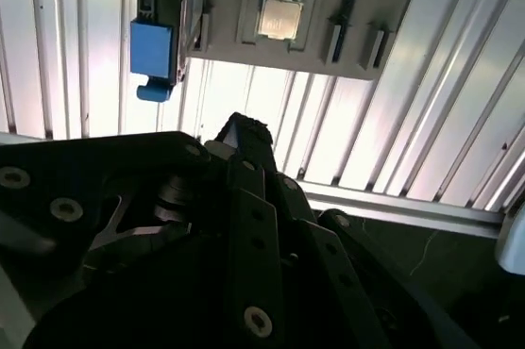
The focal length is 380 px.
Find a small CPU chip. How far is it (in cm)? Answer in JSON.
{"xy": [280, 11], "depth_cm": 31.0}
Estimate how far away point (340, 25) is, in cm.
30.5
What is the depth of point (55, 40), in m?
0.35
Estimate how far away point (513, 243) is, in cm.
40.2
